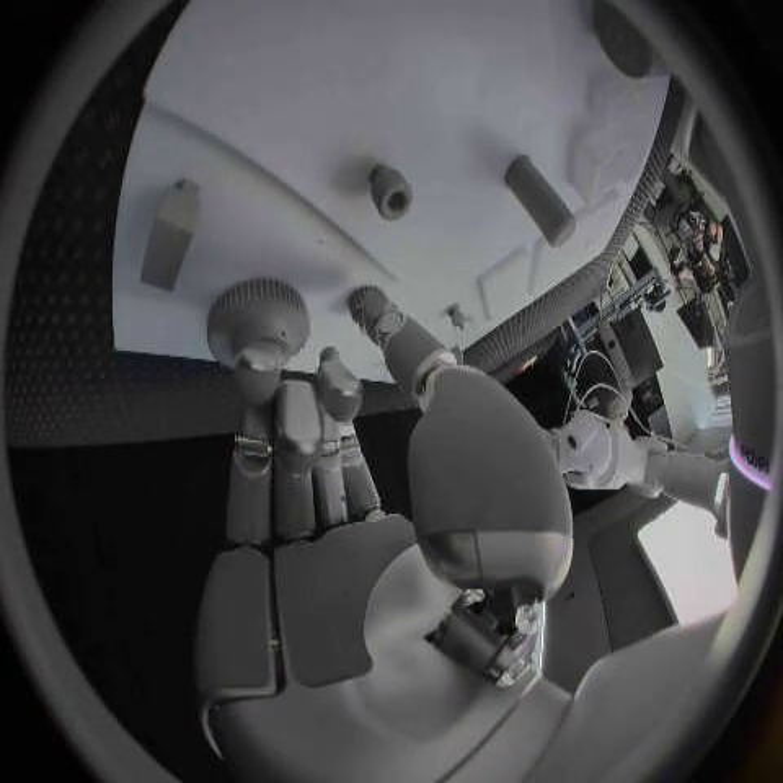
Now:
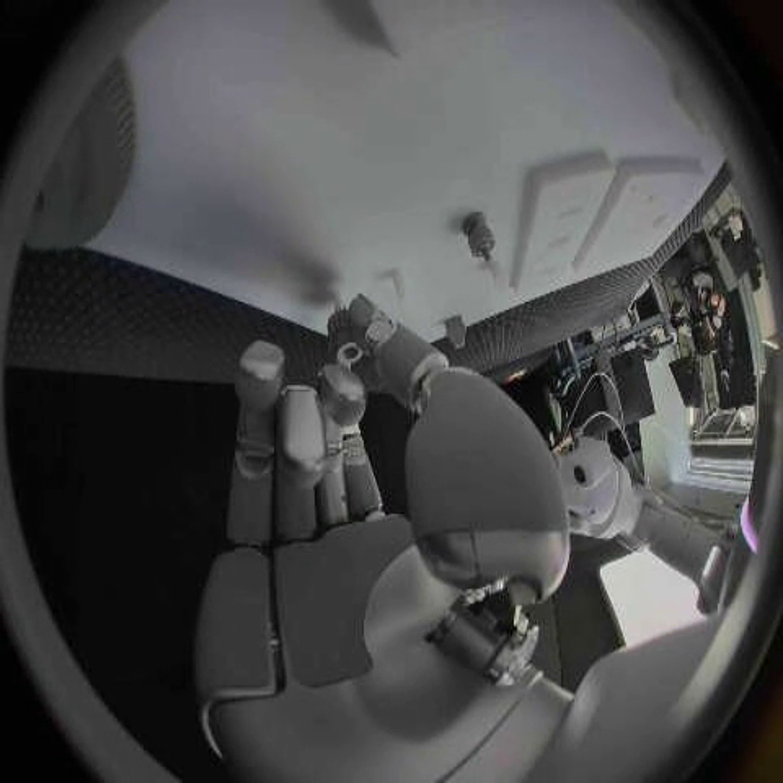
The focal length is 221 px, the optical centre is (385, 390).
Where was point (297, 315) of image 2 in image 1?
[359, 375]
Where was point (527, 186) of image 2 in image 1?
[479, 283]
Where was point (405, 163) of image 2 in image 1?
[416, 304]
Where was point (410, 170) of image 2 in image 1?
[418, 305]
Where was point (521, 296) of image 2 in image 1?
[498, 320]
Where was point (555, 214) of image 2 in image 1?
[500, 286]
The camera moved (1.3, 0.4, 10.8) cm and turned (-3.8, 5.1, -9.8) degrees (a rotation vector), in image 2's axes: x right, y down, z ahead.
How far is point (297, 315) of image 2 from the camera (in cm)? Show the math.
In image 1: (359, 375)
Lens distortion: too large to triangulate
Depth ≈ 14.2 cm
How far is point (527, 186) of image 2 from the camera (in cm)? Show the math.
In image 1: (479, 283)
Lens distortion: too large to triangulate
Depth ≈ 7.8 cm
